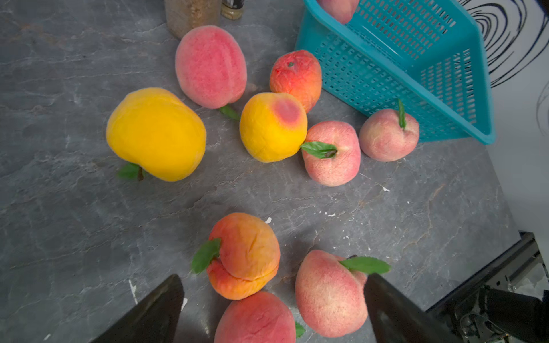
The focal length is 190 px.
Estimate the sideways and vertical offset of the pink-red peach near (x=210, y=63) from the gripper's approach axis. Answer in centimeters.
5.9 cm to the left; 9.3 cm up
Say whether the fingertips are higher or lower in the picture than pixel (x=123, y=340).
higher
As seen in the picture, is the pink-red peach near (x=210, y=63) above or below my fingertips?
above
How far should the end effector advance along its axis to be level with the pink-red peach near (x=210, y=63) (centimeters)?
14.3 cm
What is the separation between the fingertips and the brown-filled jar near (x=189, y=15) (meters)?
0.256 m
